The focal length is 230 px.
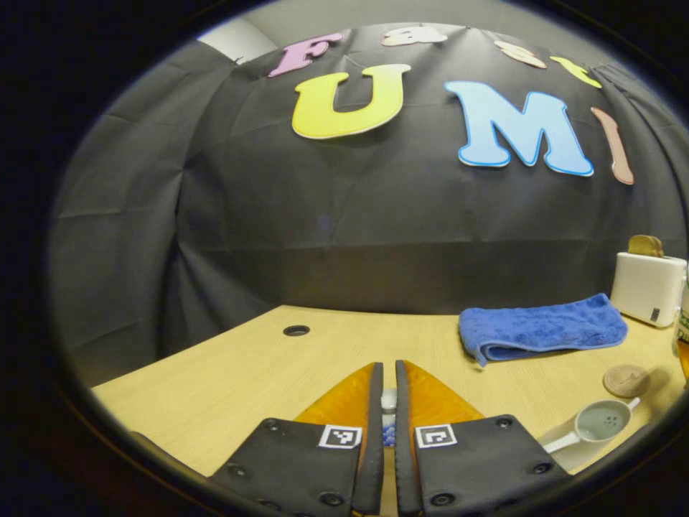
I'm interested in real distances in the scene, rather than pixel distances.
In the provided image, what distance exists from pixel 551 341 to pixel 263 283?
70.1 cm

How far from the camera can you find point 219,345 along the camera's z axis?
370 millimetres

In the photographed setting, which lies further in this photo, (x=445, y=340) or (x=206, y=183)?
(x=206, y=183)

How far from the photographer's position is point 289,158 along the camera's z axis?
0.568 metres

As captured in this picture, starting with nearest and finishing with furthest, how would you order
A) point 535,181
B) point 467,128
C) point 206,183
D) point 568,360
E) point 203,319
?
point 568,360 < point 535,181 < point 467,128 < point 206,183 < point 203,319

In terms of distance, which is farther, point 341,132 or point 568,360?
point 341,132

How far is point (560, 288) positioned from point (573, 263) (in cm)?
8.2

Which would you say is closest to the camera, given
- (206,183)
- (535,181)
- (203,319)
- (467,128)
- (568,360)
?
(568,360)

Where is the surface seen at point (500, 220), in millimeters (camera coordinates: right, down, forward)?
(337, -101, 422)

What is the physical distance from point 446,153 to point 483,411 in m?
0.555

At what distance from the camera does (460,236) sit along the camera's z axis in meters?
0.461

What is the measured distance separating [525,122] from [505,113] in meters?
0.057

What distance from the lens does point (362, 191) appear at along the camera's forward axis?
20.58 inches

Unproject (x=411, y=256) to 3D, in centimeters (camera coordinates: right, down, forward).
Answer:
(14.9, -0.5, 50.4)

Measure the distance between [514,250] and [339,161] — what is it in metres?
0.482

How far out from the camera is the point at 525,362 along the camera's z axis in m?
0.232

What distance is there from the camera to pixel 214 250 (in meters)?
0.699

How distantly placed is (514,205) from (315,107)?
602 mm

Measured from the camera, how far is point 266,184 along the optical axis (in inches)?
23.61

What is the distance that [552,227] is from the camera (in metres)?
0.369

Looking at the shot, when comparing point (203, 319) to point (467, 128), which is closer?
point (467, 128)

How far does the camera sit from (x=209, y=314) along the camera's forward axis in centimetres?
73.6

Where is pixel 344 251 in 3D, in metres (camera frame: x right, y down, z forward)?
(0.000, -0.018, 0.555)
